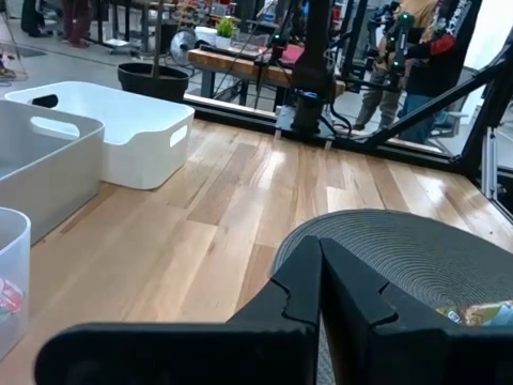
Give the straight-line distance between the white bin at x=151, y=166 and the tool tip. 36.4 centimeters.
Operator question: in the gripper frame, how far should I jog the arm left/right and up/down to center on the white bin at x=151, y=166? 18.3 centimeters left, then 5.4 centimeters down.
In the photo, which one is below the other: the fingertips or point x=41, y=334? Point x=41, y=334.
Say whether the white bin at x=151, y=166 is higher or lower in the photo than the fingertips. Higher.
